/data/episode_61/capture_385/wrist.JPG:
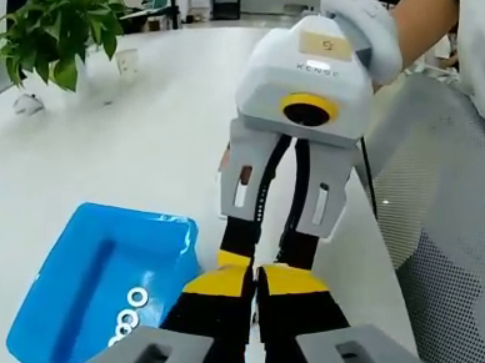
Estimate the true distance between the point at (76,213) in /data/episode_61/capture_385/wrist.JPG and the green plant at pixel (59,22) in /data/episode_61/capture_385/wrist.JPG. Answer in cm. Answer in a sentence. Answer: In the real scene, the point at (76,213) in /data/episode_61/capture_385/wrist.JPG and the green plant at pixel (59,22) in /data/episode_61/capture_385/wrist.JPG are separated by 37.1 cm, point to point.
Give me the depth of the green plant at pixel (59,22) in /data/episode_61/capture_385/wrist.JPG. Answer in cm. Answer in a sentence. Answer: From the lens, the green plant at pixel (59,22) in /data/episode_61/capture_385/wrist.JPG is about 32.1 cm away.
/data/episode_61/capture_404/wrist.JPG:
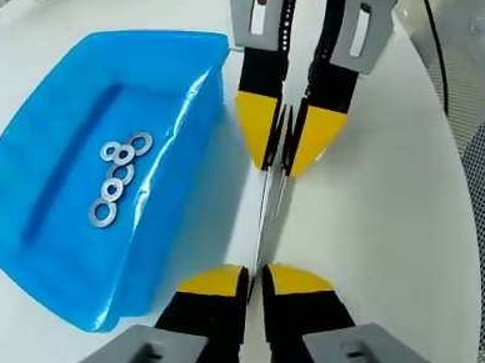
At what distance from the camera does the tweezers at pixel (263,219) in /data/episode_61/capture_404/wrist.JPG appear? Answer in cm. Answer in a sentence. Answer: The image puts the tweezers at pixel (263,219) in /data/episode_61/capture_404/wrist.JPG at a depth of 14.3 cm.
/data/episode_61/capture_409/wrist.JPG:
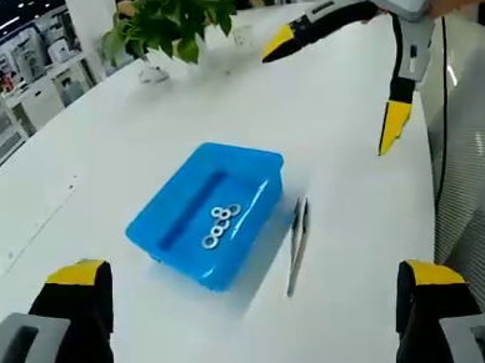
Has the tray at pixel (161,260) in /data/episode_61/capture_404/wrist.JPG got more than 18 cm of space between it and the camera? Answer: no
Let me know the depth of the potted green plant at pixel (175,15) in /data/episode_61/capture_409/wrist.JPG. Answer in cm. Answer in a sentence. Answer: The potted green plant at pixel (175,15) in /data/episode_61/capture_409/wrist.JPG appears at a camera distance of 48.5 cm.
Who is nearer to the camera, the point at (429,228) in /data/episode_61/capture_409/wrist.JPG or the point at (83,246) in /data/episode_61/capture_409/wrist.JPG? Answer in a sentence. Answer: Out of the point at (429,228) in /data/episode_61/capture_409/wrist.JPG and the point at (83,246) in /data/episode_61/capture_409/wrist.JPG, closest to the camera is the point at (429,228) in /data/episode_61/capture_409/wrist.JPG.
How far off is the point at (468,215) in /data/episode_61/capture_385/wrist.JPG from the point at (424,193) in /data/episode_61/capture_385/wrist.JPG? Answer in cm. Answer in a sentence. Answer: The distance of the point at (424,193) in /data/episode_61/capture_385/wrist.JPG from the point at (468,215) in /data/episode_61/capture_385/wrist.JPG is about 6.7 cm.
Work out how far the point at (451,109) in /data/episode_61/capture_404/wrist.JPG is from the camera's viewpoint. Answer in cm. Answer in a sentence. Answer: The distance from the camera to the point at (451,109) in /data/episode_61/capture_404/wrist.JPG is 20.2 cm.
